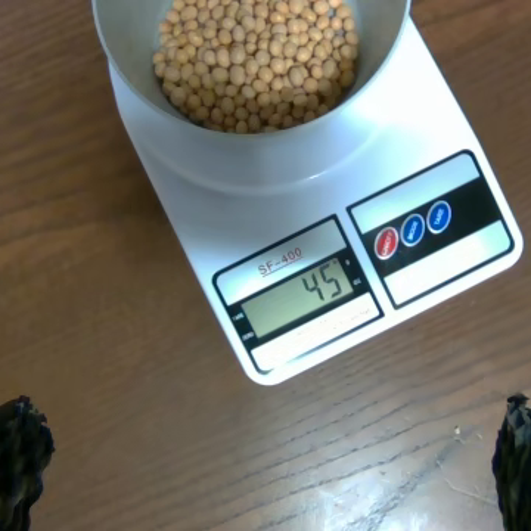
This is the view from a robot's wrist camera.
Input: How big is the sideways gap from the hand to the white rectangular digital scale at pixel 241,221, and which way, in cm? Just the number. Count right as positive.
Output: -1.6
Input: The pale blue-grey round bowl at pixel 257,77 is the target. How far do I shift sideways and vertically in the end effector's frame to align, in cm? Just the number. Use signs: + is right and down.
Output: -0.8, -5.5
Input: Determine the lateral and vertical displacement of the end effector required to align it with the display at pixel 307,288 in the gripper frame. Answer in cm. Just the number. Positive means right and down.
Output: 1.6, 3.9
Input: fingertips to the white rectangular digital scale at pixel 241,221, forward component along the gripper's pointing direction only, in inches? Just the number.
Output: 5.7
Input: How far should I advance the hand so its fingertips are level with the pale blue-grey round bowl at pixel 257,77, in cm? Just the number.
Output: 14.9
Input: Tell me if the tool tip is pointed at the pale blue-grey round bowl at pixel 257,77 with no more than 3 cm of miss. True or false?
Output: False
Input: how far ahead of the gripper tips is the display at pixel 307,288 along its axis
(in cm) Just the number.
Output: 13.3
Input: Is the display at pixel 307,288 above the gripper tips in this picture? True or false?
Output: True
